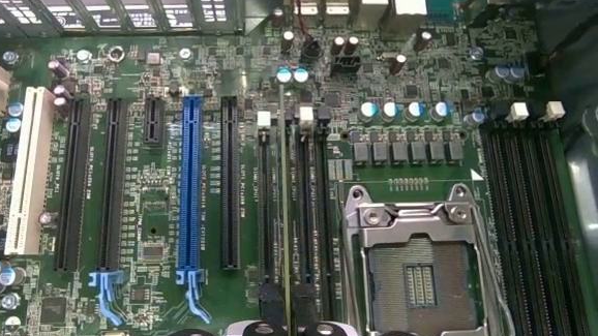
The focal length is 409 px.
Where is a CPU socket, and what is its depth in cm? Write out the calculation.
Pixel: (419, 283)
Opposite edges: (344, 275), (494, 273)
Span in pixels = √((494 − 344)² + (275 − 273)²) = 150 px
Real span ≈ 7.6 cm
Distance = focal length × real span ÷ span in pixels = 409 × 7.6 ÷ 150 = 20.7 cm
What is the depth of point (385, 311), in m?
0.200
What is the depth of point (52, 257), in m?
0.206
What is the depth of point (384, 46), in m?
0.241
